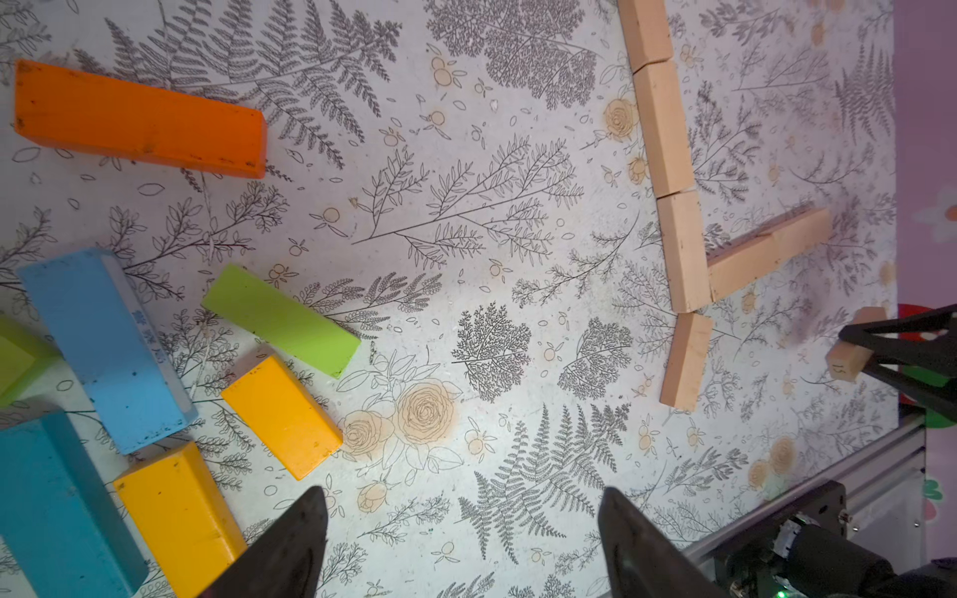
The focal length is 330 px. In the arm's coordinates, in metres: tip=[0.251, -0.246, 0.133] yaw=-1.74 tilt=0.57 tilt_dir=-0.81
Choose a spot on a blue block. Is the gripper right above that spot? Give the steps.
Blue block: at (78, 287)
Where the gripper would land: (397, 392)
Gap right in the picture ~ -0.141 m
Gap up in the picture ~ 0.060 m
Picture right, in the arm's axes = (cos(yaw), sin(yaw)) = (cos(-1.74), sin(-1.74)) = (-0.168, -0.986)
Picture up, in the arm's axes = (-sin(yaw), cos(yaw)) = (0.986, -0.168)
Move = gap right * picture right + gap up * picture up = -0.141 * (-0.168, -0.986) + 0.060 * (0.986, -0.168) = (0.083, 0.129) m
Goal = tip + move = (0.251, -0.246) + (0.083, 0.129) = (0.334, -0.117) m
Length of the move = sqrt(0.083**2 + 0.129**2) = 0.153 m
Lined up (within 0.02 m)? 0.153 >= 0.02, so no
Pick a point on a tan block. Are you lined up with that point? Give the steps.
Tan block: at (656, 79)
Where the gripper would land: (397, 392)
Gap right in the picture ~ 0.191 m
Gap up in the picture ~ 0.208 m
Picture right, in the arm's axes = (cos(yaw), sin(yaw)) = (cos(-1.74), sin(-1.74)) = (-0.168, -0.986)
Picture up, in the arm's axes = (-sin(yaw), cos(yaw)) = (0.986, -0.168)
Move = gap right * picture right + gap up * picture up = 0.191 * (-0.168, -0.986) + 0.208 * (0.986, -0.168) = (0.173, -0.223) m
Goal = tip + move = (0.251, -0.246) + (0.173, -0.223) = (0.424, -0.469) m
Length of the move = sqrt(0.173**2 + (-0.223)**2) = 0.282 m
Lined up (within 0.02 m)? 0.282 >= 0.02, so no
